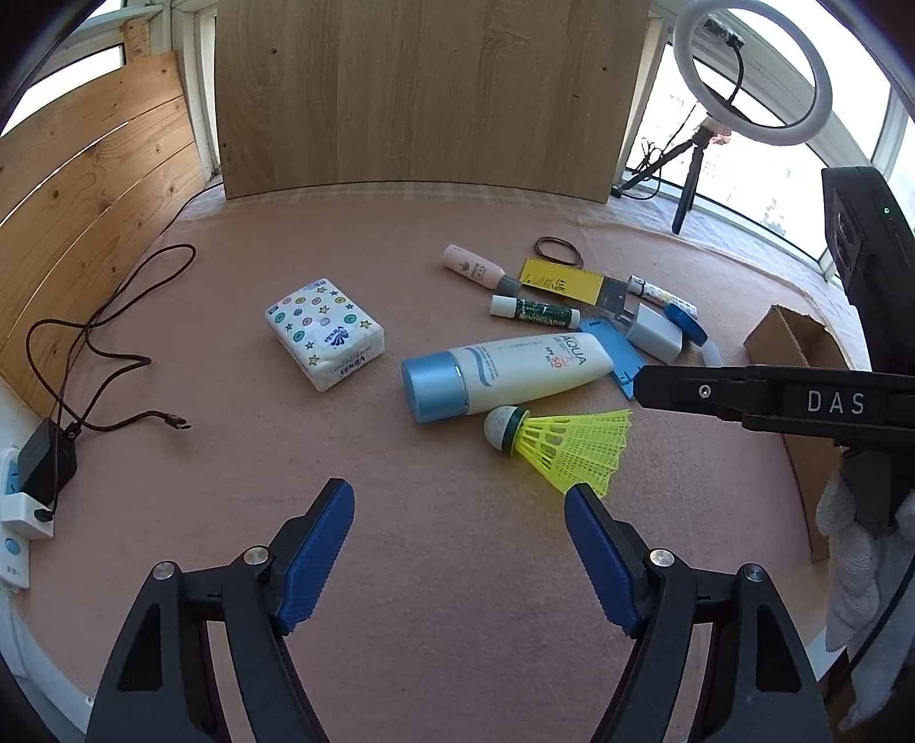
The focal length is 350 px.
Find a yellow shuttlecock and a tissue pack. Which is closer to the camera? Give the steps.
Yellow shuttlecock: pixel (565, 443), depth ≈ 17.6 cm
Tissue pack: pixel (324, 339), depth ≈ 20.2 cm
Depths: 17.6 < 20.2
Closer to the camera: yellow shuttlecock
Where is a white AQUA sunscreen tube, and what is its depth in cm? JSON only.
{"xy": [504, 372], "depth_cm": 20.4}
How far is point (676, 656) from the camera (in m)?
0.040
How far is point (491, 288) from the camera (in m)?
0.284
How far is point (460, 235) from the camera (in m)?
0.329
